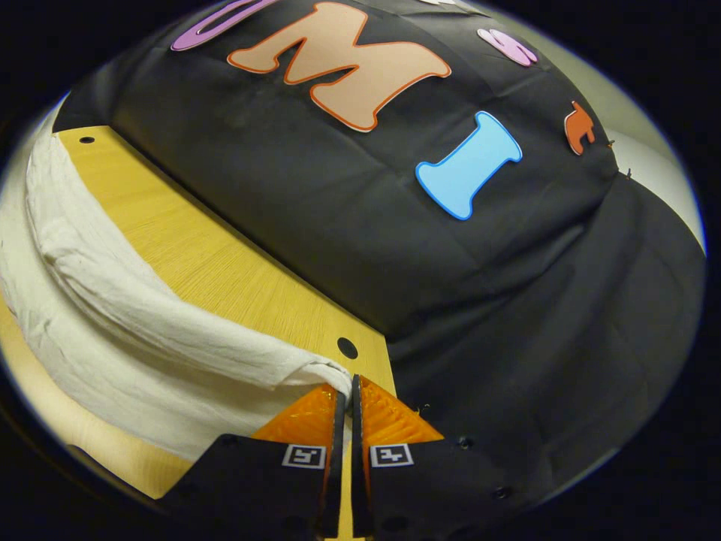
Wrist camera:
- greater camera distance (point x=272, y=158, point x=221, y=222): Point x=221, y=222.
- greater camera distance (point x=458, y=362, point x=264, y=285): Point x=458, y=362.
- greater camera distance (point x=421, y=243, point x=453, y=282): Point x=453, y=282.
- point x=486, y=228 depth: 47.7 centimetres.
